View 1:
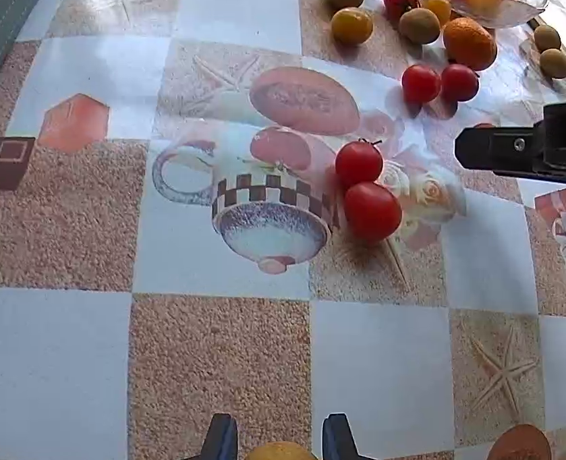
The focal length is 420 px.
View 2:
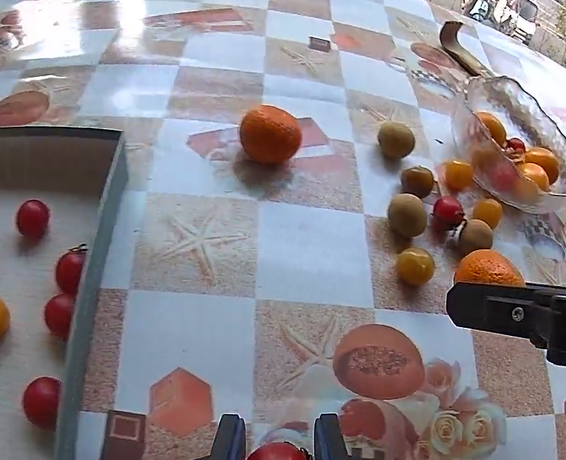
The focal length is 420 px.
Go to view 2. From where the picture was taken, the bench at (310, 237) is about 24 cm away.
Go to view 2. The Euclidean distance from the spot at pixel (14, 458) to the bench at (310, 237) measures 20 cm.
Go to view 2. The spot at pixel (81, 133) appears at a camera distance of 21 cm.
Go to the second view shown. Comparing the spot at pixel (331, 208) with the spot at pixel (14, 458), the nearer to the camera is the spot at pixel (14, 458).
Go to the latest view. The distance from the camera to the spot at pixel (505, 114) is 34 cm.
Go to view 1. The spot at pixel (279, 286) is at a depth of 16 cm.
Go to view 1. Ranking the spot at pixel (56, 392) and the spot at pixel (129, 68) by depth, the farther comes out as the spot at pixel (129, 68).
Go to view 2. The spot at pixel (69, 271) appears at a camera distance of 18 cm.
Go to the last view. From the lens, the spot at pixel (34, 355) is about 17 cm away.
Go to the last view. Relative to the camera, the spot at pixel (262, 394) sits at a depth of 19 cm.
